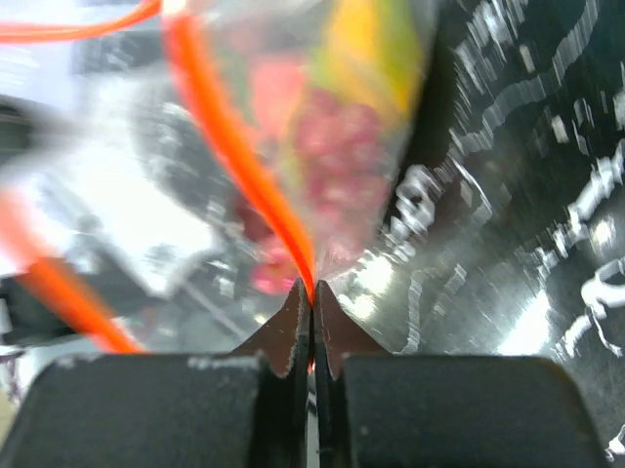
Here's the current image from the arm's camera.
As for the spot at pixel 604,314 and the spot at pixel 430,122, the farther away is the spot at pixel 430,122.
Measured from the camera, the spot at pixel 550,251 is 23.1 centimetres away.
Looking through the camera, the spot at pixel 458,19 is about 24.6 centimetres away.
The depth of the spot at pixel 500,98 is 23.7 centimetres.
The spot at pixel 520,330 is at a depth of 24.4 centimetres.
The camera sees the spot at pixel 498,344 at a depth of 25.3 centimetres.
Going straight from the spot at pixel 604,314 to the spot at pixel 498,344 covers 6.3 centimetres.
